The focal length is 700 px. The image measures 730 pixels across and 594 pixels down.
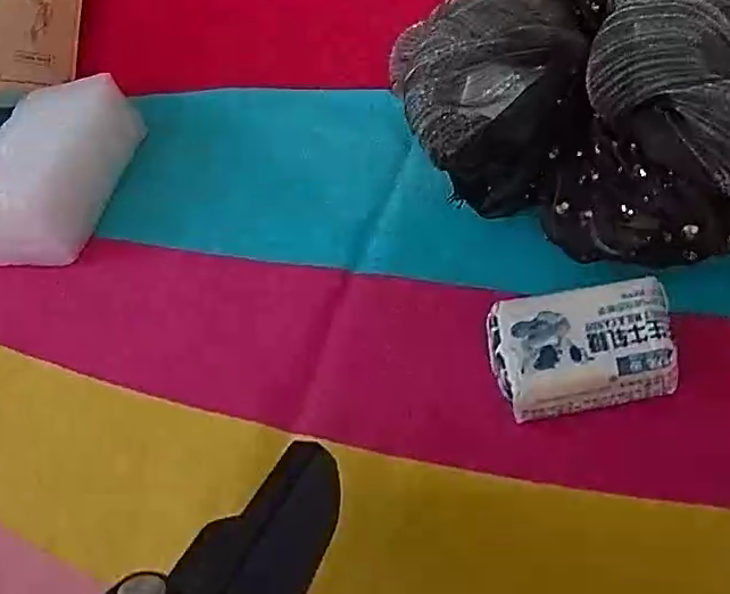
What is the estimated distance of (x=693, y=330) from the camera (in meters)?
0.126

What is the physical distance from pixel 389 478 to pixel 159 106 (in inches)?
6.28

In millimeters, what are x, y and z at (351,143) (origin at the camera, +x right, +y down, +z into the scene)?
(-4, -41, 189)

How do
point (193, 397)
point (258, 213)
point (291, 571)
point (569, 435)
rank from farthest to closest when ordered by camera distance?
point (258, 213) → point (193, 397) → point (569, 435) → point (291, 571)

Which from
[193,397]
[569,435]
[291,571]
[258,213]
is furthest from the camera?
[258,213]

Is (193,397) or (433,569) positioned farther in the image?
(193,397)

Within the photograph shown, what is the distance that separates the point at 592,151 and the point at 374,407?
2.61 inches

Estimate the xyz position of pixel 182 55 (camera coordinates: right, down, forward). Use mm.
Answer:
(-68, -82, 231)

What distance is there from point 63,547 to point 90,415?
0.033 metres

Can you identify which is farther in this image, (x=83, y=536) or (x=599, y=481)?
(x=83, y=536)

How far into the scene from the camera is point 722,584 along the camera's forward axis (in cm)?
9.8

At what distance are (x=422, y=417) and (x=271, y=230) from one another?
68 mm

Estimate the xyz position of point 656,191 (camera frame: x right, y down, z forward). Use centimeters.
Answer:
(5.3, -1.9, 11.9)

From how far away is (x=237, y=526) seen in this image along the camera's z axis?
94mm

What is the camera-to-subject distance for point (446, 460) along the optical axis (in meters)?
0.129

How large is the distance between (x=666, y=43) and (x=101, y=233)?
0.163 metres

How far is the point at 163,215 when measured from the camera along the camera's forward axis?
0.642ft

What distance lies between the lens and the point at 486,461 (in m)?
0.126

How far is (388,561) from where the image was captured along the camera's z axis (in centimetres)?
12.0

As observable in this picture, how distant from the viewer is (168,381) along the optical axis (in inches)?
6.30

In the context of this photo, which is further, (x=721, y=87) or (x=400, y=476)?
(x=400, y=476)

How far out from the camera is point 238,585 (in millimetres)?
84

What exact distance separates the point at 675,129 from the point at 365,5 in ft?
0.378
